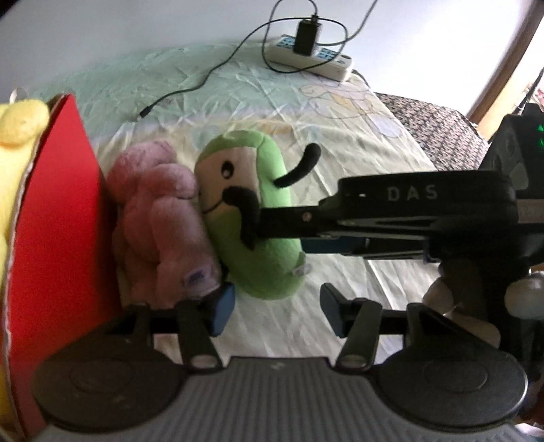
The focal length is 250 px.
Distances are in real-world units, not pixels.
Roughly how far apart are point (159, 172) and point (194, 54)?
404 mm

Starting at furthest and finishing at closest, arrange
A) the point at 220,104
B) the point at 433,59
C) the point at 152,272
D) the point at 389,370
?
the point at 433,59 > the point at 220,104 > the point at 152,272 > the point at 389,370

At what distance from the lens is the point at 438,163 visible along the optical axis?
1.847ft

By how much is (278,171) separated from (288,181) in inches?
0.42

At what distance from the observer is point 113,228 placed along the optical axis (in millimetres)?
189

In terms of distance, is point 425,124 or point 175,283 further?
point 425,124

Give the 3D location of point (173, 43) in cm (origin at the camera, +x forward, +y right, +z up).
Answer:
(39.6, -22.6, 38.5)

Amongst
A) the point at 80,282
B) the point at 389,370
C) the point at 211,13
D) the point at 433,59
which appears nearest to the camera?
the point at 389,370

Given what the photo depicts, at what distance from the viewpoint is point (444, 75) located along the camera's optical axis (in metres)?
0.666

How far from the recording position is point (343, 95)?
38.6 cm

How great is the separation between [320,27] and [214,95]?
0.777 ft

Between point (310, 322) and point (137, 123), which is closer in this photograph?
point (310, 322)

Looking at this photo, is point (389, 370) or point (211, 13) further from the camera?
point (211, 13)

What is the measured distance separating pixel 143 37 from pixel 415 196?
569mm

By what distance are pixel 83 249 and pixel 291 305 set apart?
0.158 meters

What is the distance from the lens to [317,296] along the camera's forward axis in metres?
0.199

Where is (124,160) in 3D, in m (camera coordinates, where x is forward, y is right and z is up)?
(0.162, -0.119, 0.049)

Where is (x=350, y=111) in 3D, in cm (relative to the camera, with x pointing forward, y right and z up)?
(36.0, 11.1, 17.9)

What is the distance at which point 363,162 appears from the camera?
29.7 centimetres

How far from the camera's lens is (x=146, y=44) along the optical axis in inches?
14.54

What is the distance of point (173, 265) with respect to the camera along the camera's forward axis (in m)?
0.133

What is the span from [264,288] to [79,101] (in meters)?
0.432

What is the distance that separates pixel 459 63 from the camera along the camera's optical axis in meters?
0.611
